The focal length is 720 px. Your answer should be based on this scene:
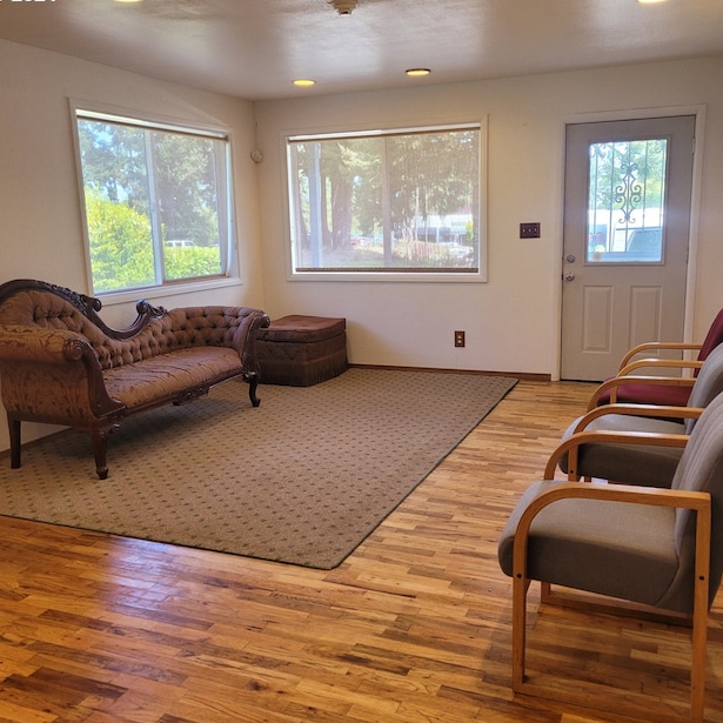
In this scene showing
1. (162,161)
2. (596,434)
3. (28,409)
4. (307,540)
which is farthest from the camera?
(162,161)

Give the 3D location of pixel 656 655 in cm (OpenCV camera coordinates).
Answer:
(87, 86, 213)

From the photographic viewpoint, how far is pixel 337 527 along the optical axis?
3080 millimetres

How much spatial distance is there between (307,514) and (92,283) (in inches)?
96.1

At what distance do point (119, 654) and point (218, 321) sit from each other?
10.7 feet

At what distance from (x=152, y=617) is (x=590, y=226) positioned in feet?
14.3

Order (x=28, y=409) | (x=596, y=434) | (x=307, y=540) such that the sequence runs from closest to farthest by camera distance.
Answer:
(x=596, y=434), (x=307, y=540), (x=28, y=409)

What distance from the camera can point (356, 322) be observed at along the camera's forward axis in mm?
6381

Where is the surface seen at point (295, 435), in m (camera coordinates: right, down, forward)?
(-0.40, 0.45, 4.43)

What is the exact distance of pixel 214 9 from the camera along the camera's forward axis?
3512mm

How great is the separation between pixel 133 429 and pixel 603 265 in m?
3.61

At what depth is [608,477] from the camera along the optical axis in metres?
2.66

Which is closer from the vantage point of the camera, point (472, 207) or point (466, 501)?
point (466, 501)

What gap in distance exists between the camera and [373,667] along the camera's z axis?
2.11 metres

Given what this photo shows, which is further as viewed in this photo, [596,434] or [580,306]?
[580,306]

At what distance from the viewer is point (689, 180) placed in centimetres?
516

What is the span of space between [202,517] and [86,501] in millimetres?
649

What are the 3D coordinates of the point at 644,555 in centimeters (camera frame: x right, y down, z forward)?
(71, 48, 181)

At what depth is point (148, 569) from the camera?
2.77m

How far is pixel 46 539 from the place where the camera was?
3.06 meters

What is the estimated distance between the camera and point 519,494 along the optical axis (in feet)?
11.1

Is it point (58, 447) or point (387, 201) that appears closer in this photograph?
point (58, 447)

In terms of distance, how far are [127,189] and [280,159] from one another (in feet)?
5.63
